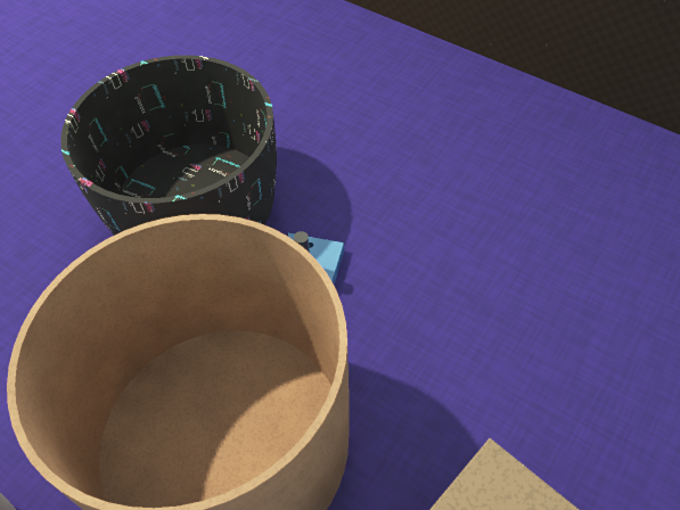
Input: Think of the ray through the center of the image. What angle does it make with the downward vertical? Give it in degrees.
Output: roughly 35 degrees
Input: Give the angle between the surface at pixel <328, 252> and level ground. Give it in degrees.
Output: roughly 0 degrees
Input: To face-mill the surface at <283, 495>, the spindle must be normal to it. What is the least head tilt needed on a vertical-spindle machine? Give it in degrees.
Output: roughly 89 degrees
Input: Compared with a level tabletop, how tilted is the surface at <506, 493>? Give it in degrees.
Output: roughly 0 degrees
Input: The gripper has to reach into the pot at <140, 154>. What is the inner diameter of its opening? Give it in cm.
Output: roughly 15 cm
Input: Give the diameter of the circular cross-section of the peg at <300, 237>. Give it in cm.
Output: roughly 1 cm
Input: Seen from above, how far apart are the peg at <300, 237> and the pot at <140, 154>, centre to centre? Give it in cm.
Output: roughly 13 cm
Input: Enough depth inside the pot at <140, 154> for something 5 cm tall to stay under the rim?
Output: yes
